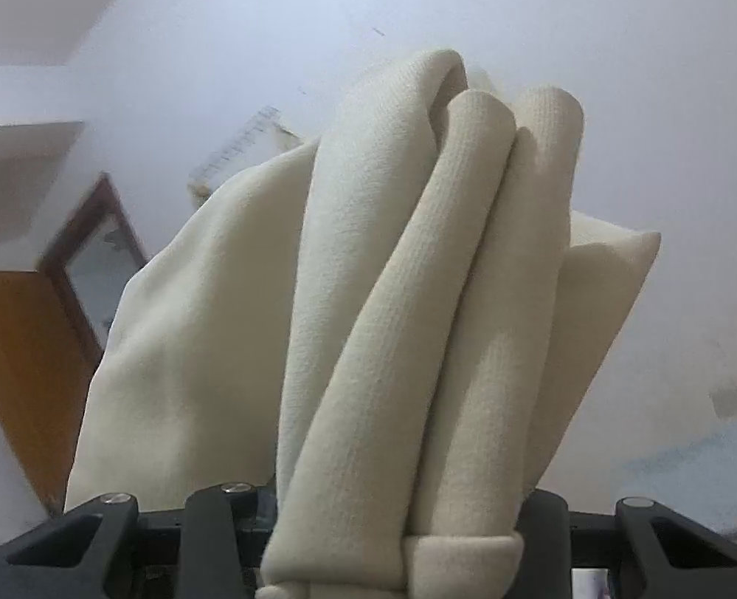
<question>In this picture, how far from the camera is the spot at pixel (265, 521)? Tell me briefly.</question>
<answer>Around 8.6 centimeters.</answer>
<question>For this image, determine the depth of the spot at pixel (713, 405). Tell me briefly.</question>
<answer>Somewhere near 129.6 centimeters.</answer>
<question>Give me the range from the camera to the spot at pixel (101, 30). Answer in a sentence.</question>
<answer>The spot at pixel (101, 30) sits about 209.1 centimeters away.</answer>
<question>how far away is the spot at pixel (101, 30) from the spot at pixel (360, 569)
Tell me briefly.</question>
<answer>About 267.9 centimeters, straight-line.</answer>
